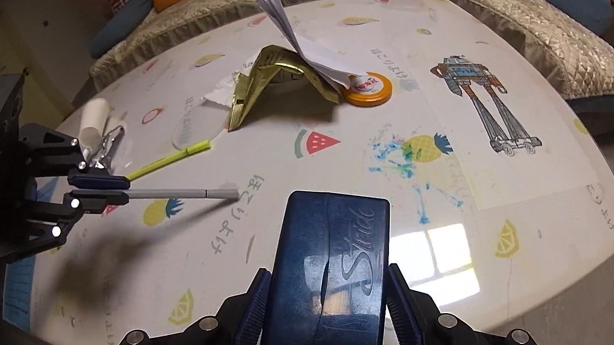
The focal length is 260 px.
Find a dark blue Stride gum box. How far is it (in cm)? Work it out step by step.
Pixel: (325, 315)
Endpoints: (270, 285), (384, 297)
Apparent span = sqrt((384 - 270)^2 + (297 - 285)^2) = 115 px
True span: about 4.8 cm
Depth = focal length * true span / apparent span = 260 * 4.8 / 115 = 10.9 cm
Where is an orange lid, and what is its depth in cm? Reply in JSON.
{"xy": [372, 89], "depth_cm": 26.9}
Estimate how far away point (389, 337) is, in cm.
16.7
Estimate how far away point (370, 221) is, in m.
0.12
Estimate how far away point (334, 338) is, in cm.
9.4
